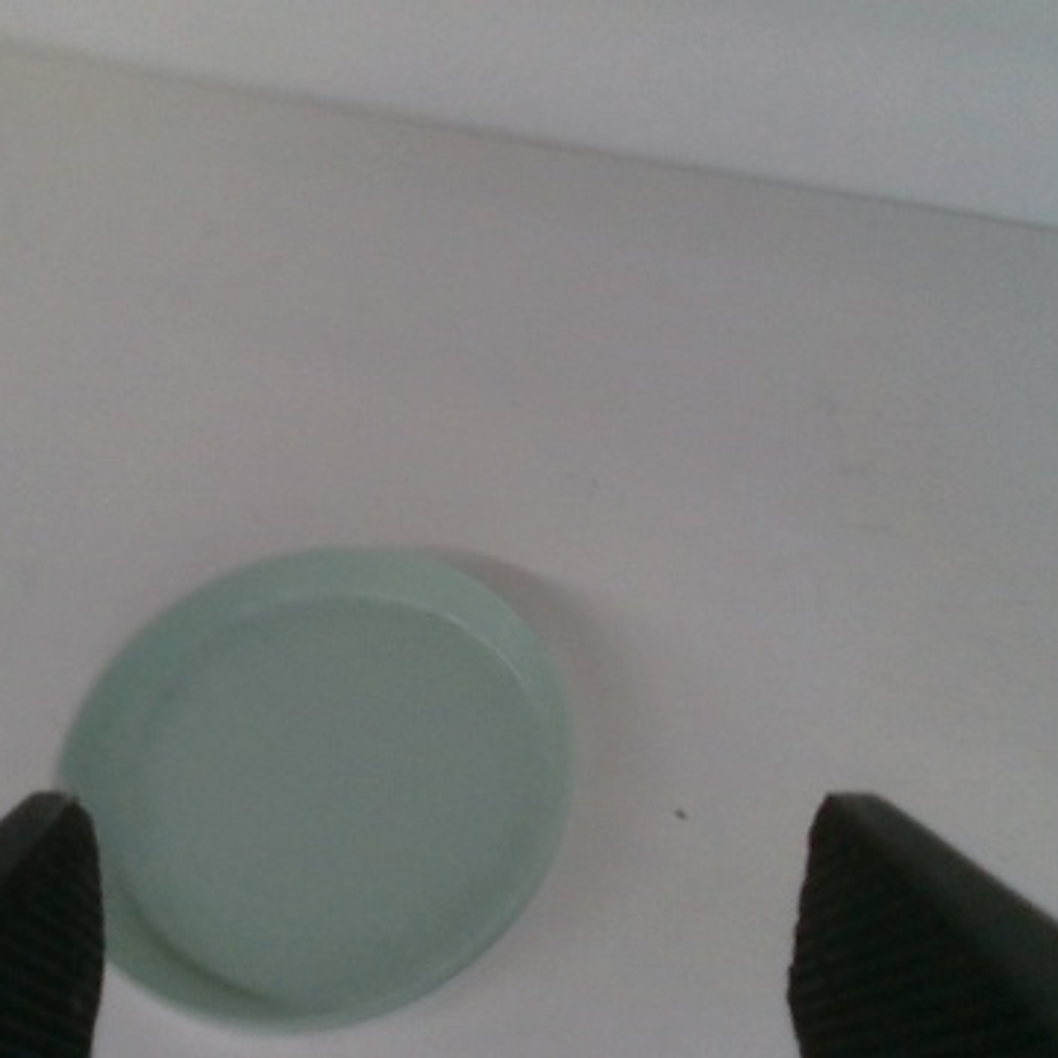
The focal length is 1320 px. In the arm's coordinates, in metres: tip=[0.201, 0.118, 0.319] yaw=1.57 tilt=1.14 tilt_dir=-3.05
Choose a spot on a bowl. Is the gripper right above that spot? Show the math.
Bowl: pixel (324, 777)
Where the gripper would land: below the image
Offset right in the image ≈ -0.083 m
Offset up in the image ≈ 0.214 m
Image right, in the arm's axes = (cos(yaw), sin(yaw)) = (cos(1.57), sin(1.57)) = (0.001, 1.000)
Image up, in the arm's axes = (-sin(yaw), cos(yaw)) = (-1.000, 0.001)
Move = offset right × image right + offset up × image up = -0.083 × (0.001, 1.000) + 0.214 × (-1.000, 0.001) = (-0.214, -0.083) m
Target = tip + move = (0.201, 0.118) + (-0.214, -0.083) = (-0.013, 0.035) m
Distance to move = √((-0.214)² + (-0.083)²) = 0.230 m
Lined up (within 0.02 m)? 0.230 ≥ 0.02, so no
